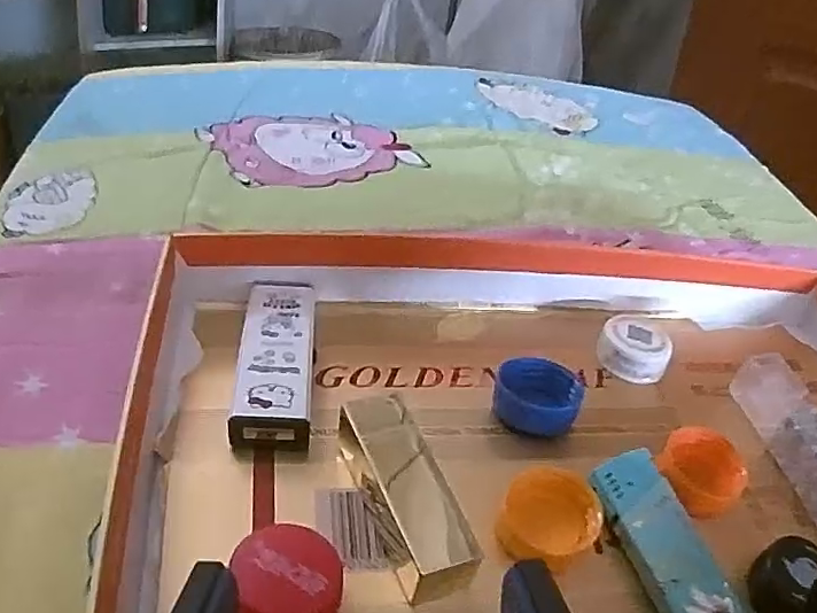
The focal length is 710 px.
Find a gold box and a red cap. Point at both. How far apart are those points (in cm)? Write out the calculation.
Gold box: at (384, 451), depth ≈ 19.5 cm
Red cap: at (289, 575), depth ≈ 17.2 cm
Offset in the image plane ≈ 3.8 cm
Depth offset = 19.5 - 17.2 = 2.3 cm
Total distance = √(offset in the image plane² + depth offset²) = √(3.8² + 2.3²) = 4.4 cm
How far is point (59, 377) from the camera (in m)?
0.236
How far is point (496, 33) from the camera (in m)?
1.299
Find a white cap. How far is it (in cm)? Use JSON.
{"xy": [633, 347], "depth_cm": 25.8}
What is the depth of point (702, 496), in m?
0.205
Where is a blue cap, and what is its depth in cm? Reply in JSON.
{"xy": [538, 398], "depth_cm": 23.9}
